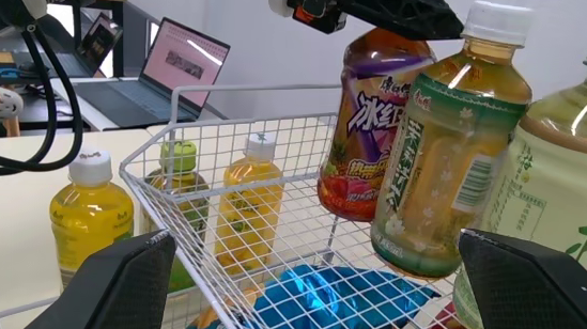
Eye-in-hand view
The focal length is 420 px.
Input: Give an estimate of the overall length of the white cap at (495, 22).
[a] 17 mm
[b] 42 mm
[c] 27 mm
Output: [c] 27 mm
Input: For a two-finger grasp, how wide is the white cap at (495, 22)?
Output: 16 mm
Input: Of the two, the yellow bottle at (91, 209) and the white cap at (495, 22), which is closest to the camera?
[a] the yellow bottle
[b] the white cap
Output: [b] the white cap
